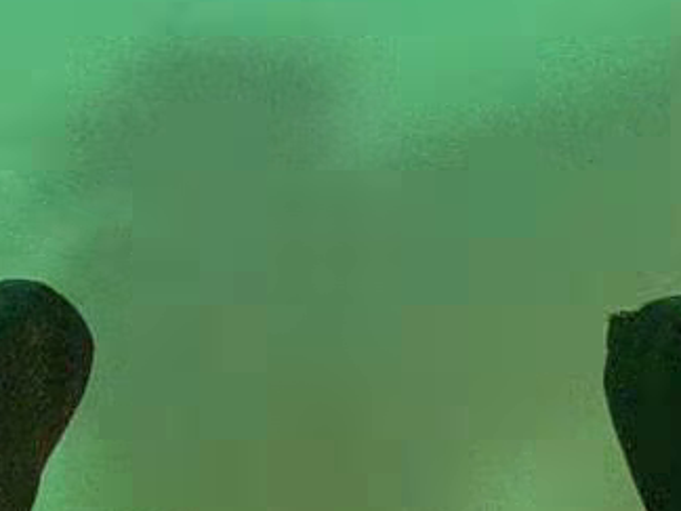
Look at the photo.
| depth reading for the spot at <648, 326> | 96 mm. |
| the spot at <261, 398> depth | 231 mm. |
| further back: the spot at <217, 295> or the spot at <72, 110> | The spot at <217, 295>. |
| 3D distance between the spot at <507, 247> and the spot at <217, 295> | 72 mm. |
